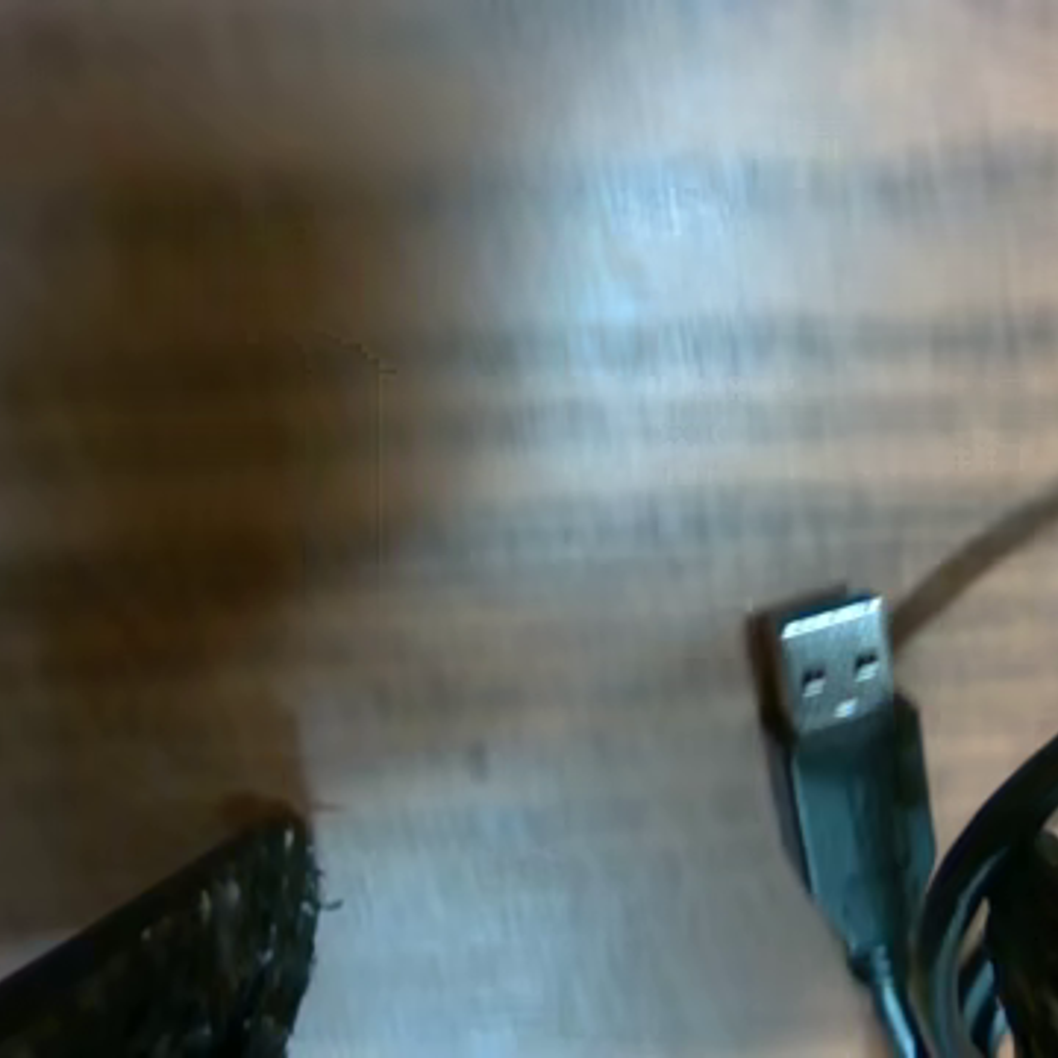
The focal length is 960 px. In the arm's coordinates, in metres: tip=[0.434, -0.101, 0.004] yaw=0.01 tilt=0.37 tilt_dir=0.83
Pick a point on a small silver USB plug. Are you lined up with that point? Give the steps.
Small silver USB plug: pixel (836, 662)
Where the gripper would land: (621, 805)
Error right in the image ≈ 0.024 m
Error up in the image ≈ 0.016 m
Image right, in the arm's axes = (cos(yaw), sin(yaw)) = (cos(0.01), sin(0.01)) = (1.000, 0.010)
Image up, in the arm's axes = (-sin(yaw), cos(yaw)) = (-0.010, 1.000)
Move = error right · image right + error up · image up = 0.024 · (1.000, 0.010) + 0.016 · (-0.010, 1.000) = (0.024, 0.016) m
Goal = tip + move = (0.434, -0.101) + (0.024, 0.016) = (0.458, -0.085) m
Length of the move = √(0.024² + 0.016²) = 0.029 m
Lined up (within 0.02 m)? 0.029 ≥ 0.02, so no
